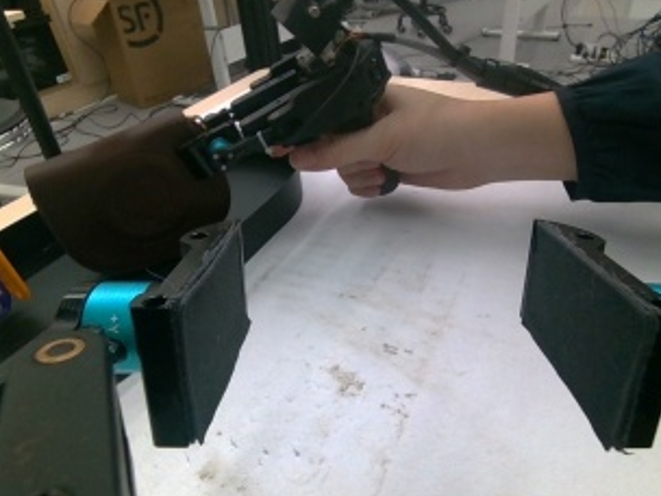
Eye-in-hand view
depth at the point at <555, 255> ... 9.5cm
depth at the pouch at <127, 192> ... 28.8cm
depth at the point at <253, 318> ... 28.3cm
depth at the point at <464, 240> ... 32.6cm
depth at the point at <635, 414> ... 7.2cm
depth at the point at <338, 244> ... 33.4cm
